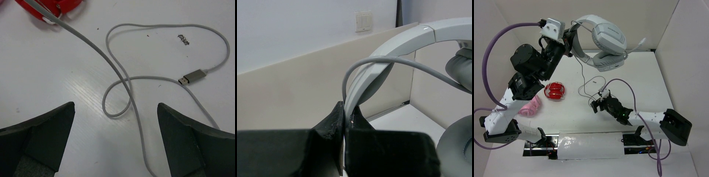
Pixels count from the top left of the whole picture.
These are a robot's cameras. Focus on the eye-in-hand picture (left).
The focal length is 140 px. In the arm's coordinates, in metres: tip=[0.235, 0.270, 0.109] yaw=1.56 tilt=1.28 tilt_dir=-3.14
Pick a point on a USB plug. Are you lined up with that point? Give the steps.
USB plug: at (194, 76)
Where the gripper would land if lowered vertically: (121, 121)
Offset right in the image ≈ 0.130 m
Offset up in the image ≈ 0.077 m
Image right, in the arm's axes = (cos(yaw), sin(yaw)) = (cos(1.56), sin(1.56)) = (0.011, 1.000)
Image up, in the arm's axes = (-sin(yaw), cos(yaw)) = (-1.000, 0.011)
Move = offset right · image right + offset up · image up = 0.130 · (0.011, 1.000) + 0.077 · (-1.000, 0.011) = (-0.076, 0.131) m
Goal = tip + move = (0.235, 0.270) + (-0.076, 0.131) = (0.159, 0.401) m
Distance to move = √((-0.076)² + 0.131²) = 0.151 m
Lined up (within 0.02 m)? 0.151 ≥ 0.02, so no
